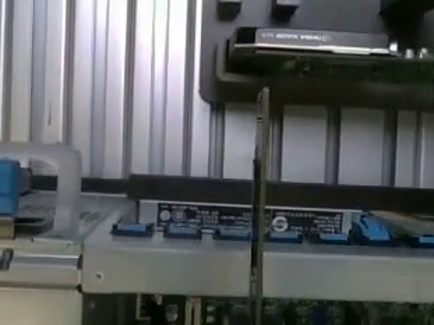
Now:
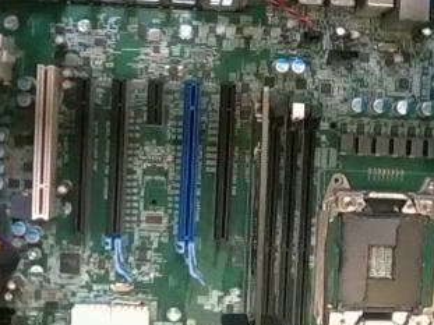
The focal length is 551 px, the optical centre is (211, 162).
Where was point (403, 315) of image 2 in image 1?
out of view
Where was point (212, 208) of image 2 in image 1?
out of view
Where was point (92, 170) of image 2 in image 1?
out of view
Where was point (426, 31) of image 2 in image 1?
out of view
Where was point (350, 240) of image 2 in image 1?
out of view
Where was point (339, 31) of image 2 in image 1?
out of view
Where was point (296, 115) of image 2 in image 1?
out of view
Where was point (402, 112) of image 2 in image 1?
out of view
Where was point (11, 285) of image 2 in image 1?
out of view
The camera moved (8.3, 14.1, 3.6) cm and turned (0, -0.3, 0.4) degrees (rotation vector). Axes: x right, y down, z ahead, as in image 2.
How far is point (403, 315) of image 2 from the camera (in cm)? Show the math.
In image 1: out of view, so can't triangulate
Depth by eye ~ 32.6 cm
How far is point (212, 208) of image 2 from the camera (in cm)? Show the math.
In image 1: out of view, so can't triangulate
Depth by eye ~ 32.1 cm
